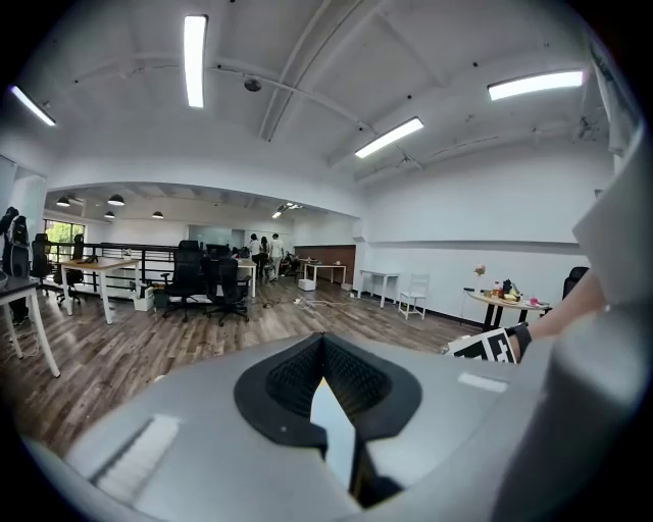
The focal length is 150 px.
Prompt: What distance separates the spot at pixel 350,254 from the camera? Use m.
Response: 5.06 meters

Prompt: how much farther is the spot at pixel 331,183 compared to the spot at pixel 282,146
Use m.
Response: 0.72 meters

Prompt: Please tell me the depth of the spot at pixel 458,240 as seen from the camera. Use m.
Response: 2.28 meters

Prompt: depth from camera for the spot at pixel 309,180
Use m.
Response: 3.34 meters

